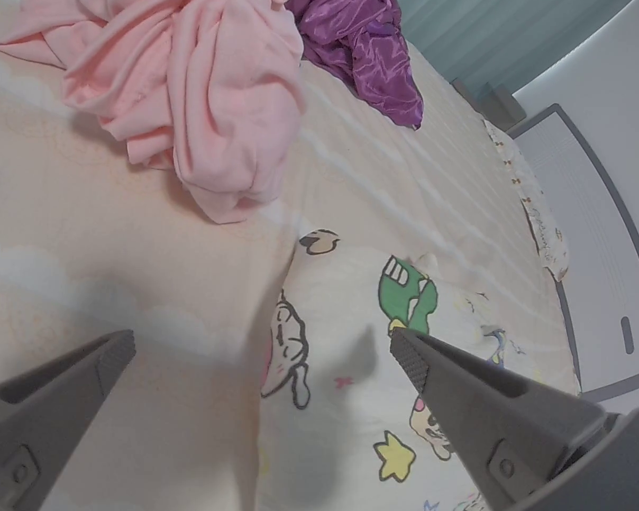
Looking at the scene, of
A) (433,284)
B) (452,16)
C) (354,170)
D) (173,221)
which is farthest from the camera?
(452,16)

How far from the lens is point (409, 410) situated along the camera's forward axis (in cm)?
11.9

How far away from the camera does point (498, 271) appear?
1.386ft

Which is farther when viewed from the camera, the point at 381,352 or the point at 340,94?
the point at 340,94

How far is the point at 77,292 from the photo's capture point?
0.08 m

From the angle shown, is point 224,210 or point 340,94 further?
point 340,94

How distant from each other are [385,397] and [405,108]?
1.134 ft

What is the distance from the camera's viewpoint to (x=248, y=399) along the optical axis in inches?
4.36

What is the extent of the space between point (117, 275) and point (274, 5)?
0.16m

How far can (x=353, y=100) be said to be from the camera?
28.5 cm

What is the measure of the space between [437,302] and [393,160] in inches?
7.30

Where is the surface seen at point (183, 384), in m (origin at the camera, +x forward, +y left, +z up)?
(0.095, 0.049, -0.052)

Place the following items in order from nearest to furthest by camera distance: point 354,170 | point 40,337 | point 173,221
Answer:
1. point 40,337
2. point 173,221
3. point 354,170

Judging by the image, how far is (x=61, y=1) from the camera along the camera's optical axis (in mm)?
64

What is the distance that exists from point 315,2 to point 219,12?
18.4 cm

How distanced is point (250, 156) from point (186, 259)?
54mm

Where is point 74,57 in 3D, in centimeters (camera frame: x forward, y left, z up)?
(8.0, 12.4, 9.8)

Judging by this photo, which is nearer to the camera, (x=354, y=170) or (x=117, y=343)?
(x=117, y=343)

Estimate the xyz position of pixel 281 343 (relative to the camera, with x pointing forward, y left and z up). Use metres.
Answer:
(0.108, 0.014, -0.035)

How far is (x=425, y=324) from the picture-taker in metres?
0.14

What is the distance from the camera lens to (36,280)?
0.07 m

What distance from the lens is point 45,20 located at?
0.06 metres

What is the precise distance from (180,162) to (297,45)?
0.07 metres
